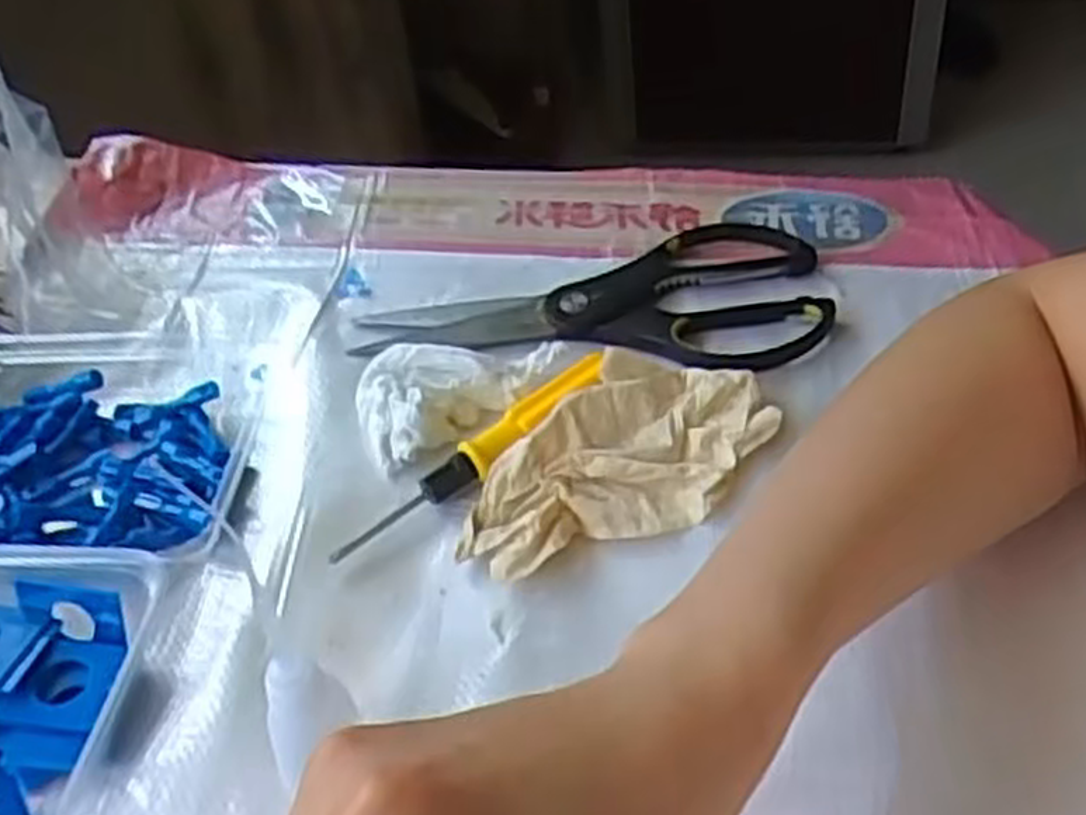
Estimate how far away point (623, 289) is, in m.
0.52
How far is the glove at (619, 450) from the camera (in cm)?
43.8
